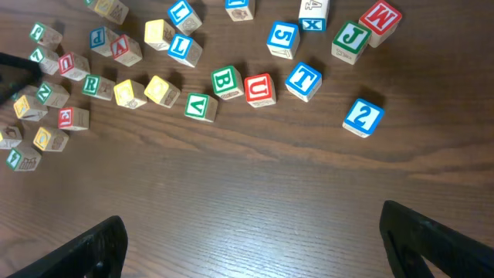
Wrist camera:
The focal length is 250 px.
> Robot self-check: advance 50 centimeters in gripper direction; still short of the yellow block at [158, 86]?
Nope.
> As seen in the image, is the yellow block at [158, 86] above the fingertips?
Yep.
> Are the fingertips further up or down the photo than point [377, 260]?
Up.
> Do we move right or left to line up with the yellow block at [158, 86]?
left
